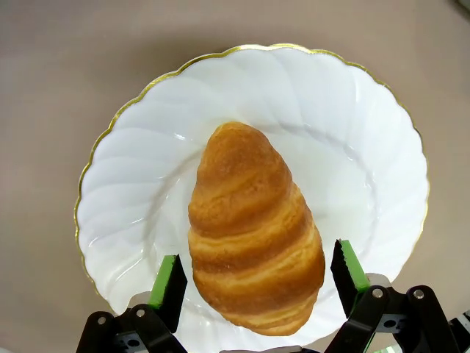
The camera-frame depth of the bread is 10.9 cm.
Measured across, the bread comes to 6.2 cm.
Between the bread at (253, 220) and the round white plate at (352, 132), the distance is 7.0 cm.
